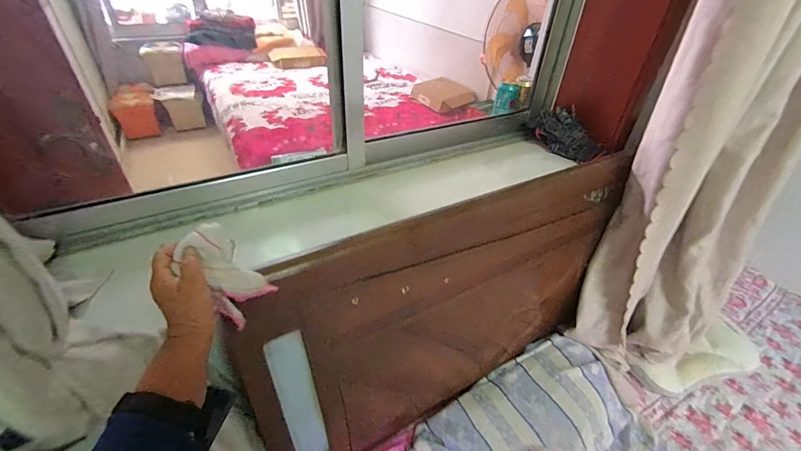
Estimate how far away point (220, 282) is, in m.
0.404
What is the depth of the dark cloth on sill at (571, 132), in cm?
100.0
